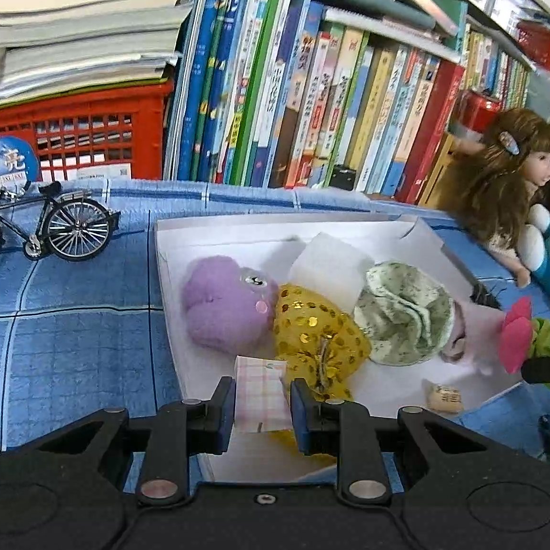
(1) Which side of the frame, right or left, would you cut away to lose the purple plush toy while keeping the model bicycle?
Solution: Right.
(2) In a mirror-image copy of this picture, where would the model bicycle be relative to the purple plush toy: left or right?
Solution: Right.
